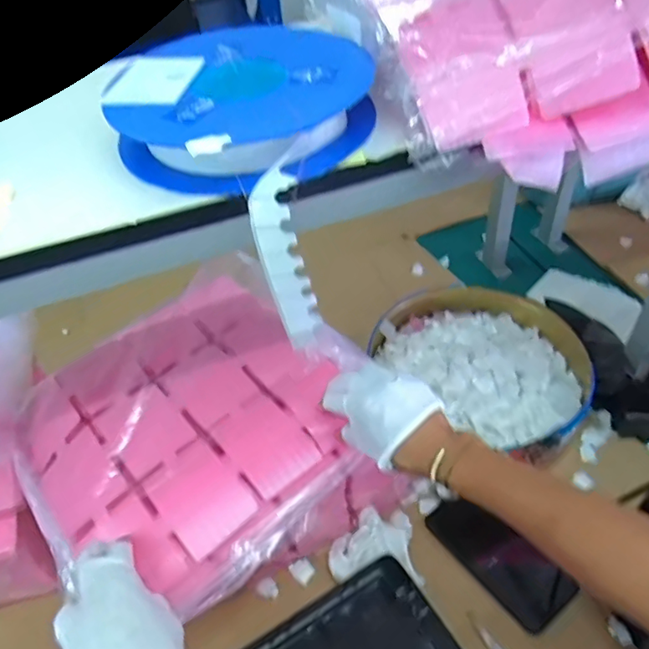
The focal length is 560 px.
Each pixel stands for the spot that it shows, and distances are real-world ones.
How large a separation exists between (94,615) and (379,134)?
1.375 feet

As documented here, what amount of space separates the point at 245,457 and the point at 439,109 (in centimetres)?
36.5

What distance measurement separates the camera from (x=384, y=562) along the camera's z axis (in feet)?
2.030

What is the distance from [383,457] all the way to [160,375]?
0.276 meters

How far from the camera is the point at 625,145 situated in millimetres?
434

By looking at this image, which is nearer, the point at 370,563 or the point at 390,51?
the point at 390,51

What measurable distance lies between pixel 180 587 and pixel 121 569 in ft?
0.277

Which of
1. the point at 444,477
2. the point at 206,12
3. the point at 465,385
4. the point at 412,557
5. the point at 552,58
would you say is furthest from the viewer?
the point at 206,12

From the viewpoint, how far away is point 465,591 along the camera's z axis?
2.077ft

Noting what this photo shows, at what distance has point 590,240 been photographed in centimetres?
113.1

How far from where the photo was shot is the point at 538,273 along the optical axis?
3.307 feet

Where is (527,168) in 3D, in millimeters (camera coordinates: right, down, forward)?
(149, -114, 413)

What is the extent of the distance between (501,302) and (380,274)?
0.756 feet

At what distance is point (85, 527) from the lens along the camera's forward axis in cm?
53.0

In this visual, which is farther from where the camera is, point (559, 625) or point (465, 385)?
point (465, 385)

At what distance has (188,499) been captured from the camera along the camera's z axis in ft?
1.770

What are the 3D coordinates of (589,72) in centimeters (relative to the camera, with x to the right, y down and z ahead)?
(18.5, -17.7, 39.5)

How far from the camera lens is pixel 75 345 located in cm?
96.8

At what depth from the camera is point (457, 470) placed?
47.5 cm

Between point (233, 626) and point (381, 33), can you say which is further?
point (233, 626)

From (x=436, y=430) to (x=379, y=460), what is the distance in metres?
0.059

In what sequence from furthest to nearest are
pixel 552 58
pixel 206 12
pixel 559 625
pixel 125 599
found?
pixel 206 12, pixel 559 625, pixel 125 599, pixel 552 58

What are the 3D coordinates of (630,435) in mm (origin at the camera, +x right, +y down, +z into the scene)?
(402, 146, 741)
